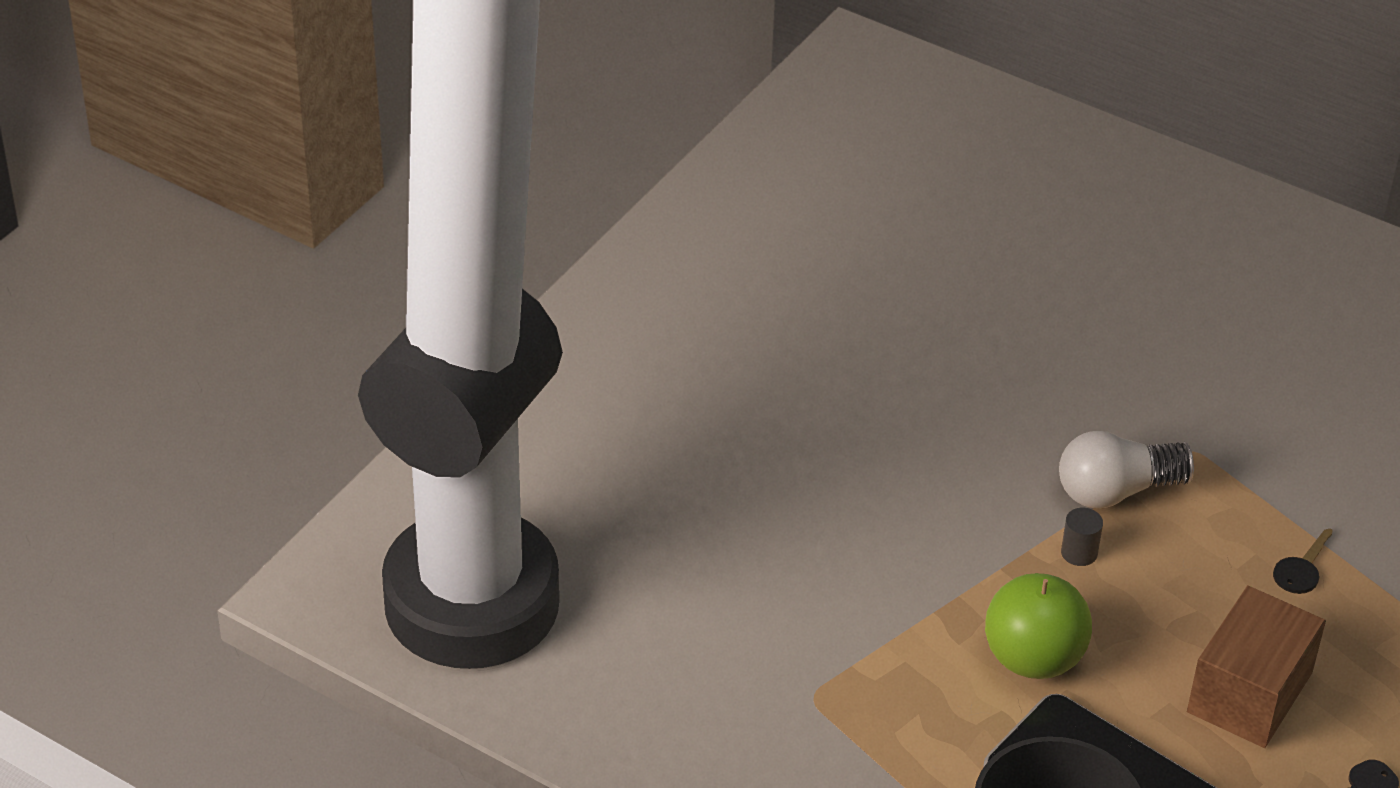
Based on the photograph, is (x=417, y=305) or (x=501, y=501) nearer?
(x=417, y=305)

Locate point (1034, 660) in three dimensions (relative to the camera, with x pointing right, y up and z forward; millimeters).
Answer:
(185, -147, 1612)

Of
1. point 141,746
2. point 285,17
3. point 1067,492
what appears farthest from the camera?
point 285,17

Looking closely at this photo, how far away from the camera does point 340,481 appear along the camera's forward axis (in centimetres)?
283.5

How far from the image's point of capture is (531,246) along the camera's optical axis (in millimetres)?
3091

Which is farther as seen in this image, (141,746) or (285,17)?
(285,17)

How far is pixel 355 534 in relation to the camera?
67.41 inches

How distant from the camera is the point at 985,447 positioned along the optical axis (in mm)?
1776

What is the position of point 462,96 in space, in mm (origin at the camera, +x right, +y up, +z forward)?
(-112, 140, 1370)

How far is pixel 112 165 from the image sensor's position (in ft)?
10.404

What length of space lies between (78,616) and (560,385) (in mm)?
1042

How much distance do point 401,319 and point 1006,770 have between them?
63.15 inches

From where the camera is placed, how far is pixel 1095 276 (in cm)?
189.2

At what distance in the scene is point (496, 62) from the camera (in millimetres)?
1358

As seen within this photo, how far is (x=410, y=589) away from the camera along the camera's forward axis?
163.5 centimetres

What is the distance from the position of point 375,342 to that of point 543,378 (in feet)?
4.758

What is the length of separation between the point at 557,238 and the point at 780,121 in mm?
1121
